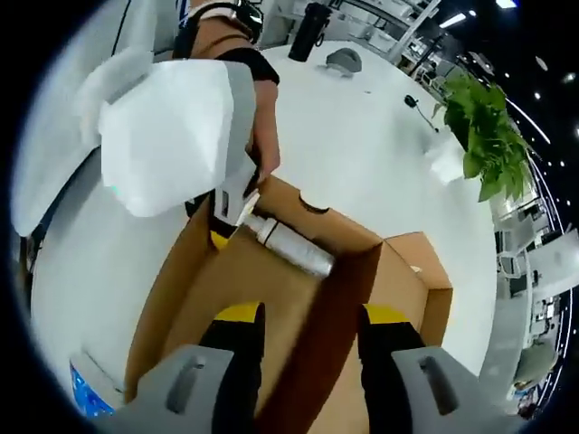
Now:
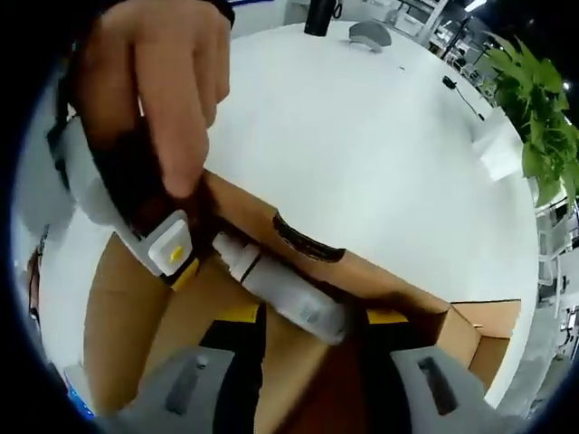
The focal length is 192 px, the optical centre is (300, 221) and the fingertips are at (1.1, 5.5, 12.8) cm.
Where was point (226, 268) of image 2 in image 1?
[254, 235]
